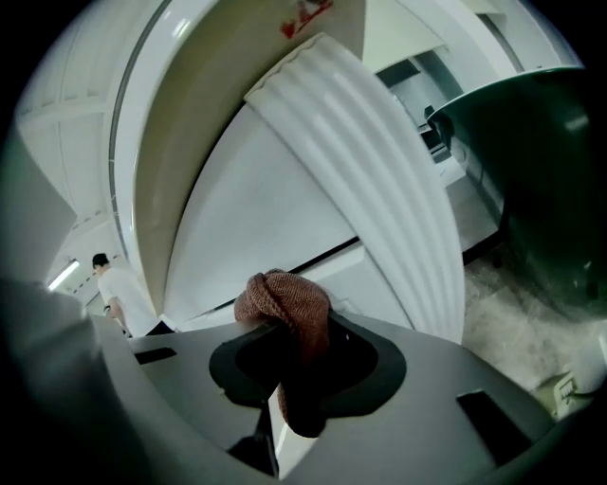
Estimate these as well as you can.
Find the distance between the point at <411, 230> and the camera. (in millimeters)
Estimated at 69mm.
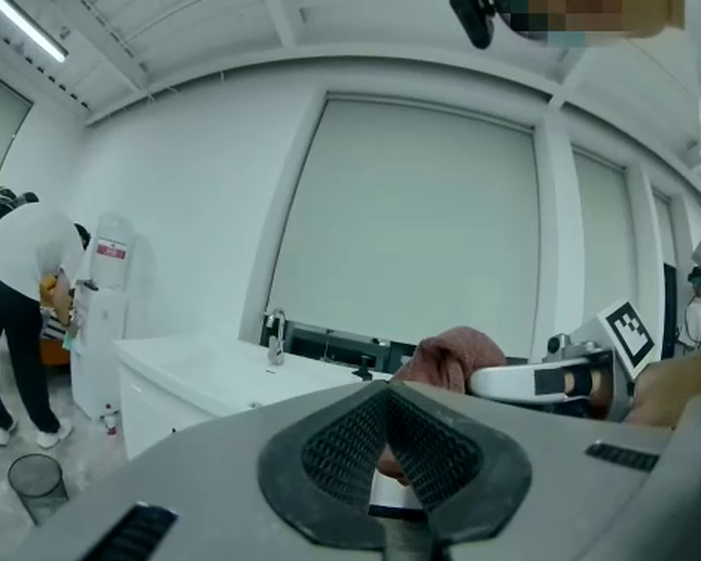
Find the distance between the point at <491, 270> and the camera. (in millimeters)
Estimated at 1126mm.
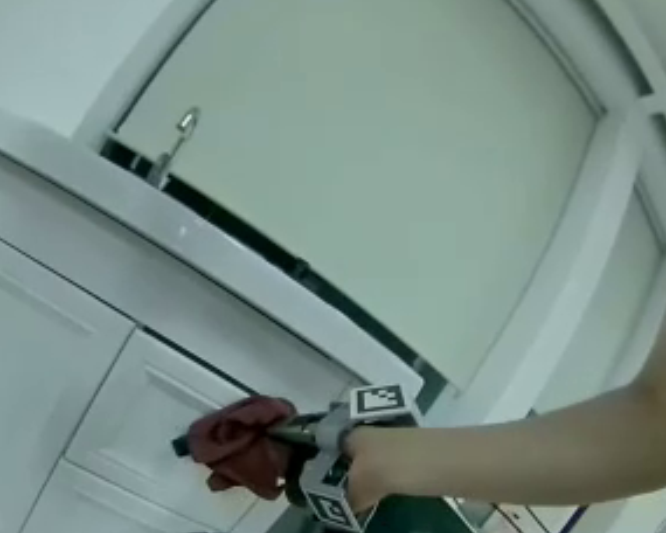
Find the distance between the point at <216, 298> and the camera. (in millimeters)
Estimated at 409mm.
